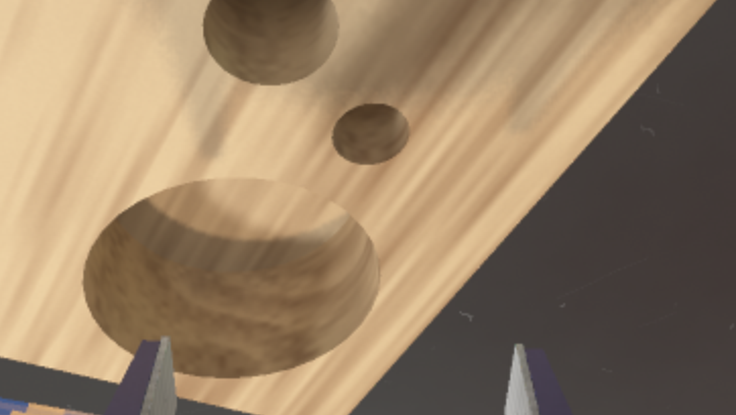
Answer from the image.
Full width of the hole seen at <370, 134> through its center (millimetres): 12 mm
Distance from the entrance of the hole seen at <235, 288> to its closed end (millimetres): 28 mm
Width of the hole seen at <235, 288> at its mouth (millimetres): 53 mm
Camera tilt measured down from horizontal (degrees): 46°
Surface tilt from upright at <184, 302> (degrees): 0°
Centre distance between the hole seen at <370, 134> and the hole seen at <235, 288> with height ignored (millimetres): 41 mm
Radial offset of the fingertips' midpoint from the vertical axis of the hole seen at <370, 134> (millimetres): 13 mm
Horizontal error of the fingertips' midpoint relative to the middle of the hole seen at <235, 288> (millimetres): 28 mm
